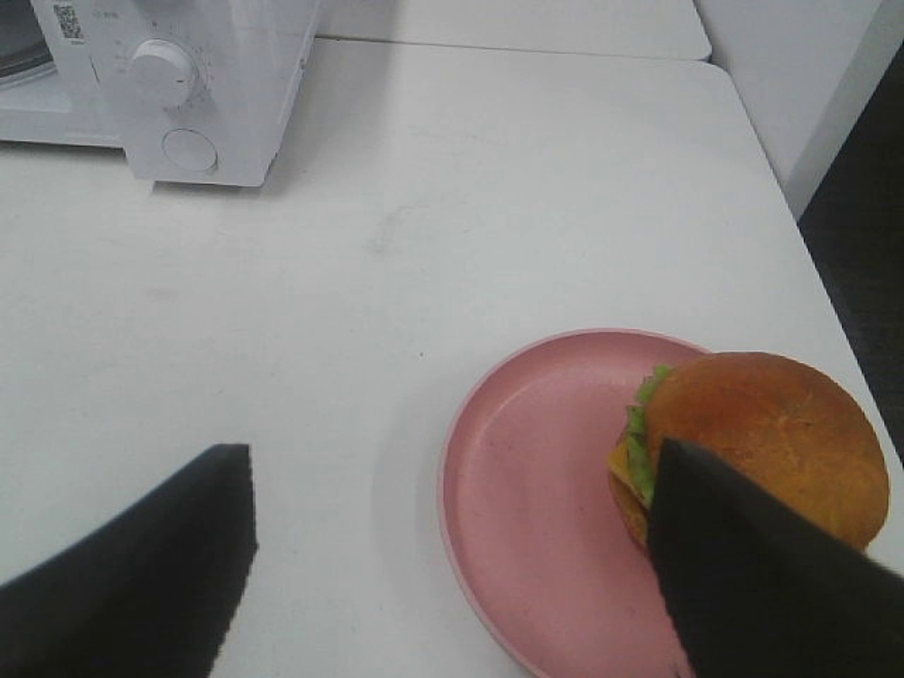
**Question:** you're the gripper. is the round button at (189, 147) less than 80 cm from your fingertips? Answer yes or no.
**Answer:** Yes.

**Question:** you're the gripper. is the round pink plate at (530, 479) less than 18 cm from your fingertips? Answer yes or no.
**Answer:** No.

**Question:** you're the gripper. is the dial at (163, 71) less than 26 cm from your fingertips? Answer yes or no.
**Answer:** No.

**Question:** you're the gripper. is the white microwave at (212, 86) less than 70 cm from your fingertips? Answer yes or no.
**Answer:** Yes.

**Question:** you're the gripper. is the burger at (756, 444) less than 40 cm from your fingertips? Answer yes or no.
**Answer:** Yes.

